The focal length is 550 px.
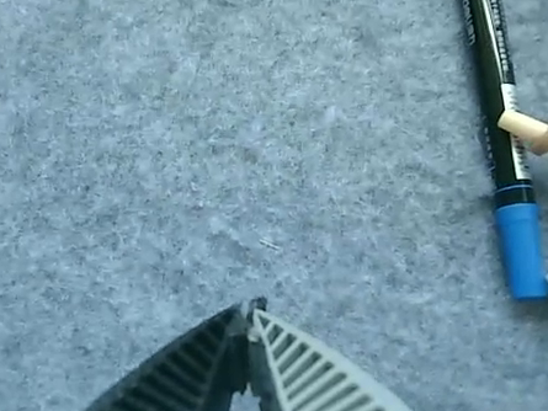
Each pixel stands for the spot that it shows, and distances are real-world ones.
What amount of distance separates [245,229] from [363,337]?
50 mm

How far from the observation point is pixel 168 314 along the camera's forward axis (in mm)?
177

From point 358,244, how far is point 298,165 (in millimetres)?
32

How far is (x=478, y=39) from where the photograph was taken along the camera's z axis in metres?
0.171

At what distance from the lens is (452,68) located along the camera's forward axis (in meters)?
0.173

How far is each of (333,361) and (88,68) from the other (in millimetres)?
148

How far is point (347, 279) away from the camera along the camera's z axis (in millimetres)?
165

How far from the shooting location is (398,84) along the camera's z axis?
17.6cm

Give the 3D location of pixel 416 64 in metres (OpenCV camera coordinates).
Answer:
(0.044, -0.044, 0.176)

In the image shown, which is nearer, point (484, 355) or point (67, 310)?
point (484, 355)

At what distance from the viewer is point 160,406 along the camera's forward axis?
97mm

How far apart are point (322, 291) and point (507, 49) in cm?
9.1

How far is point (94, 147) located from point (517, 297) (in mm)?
144

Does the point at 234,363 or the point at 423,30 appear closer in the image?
the point at 234,363

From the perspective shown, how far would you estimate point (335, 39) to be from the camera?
7.29 inches

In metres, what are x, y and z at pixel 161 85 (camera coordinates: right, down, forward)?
(-0.039, -0.042, 0.197)

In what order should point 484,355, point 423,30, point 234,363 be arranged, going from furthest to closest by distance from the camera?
point 423,30 > point 484,355 > point 234,363

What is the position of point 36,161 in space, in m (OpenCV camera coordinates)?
(-0.085, -0.016, 0.201)

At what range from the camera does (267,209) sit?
0.177m

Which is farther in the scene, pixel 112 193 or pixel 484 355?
pixel 112 193

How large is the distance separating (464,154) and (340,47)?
0.176ft

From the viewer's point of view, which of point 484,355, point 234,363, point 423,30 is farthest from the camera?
point 423,30

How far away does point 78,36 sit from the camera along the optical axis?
0.209 m
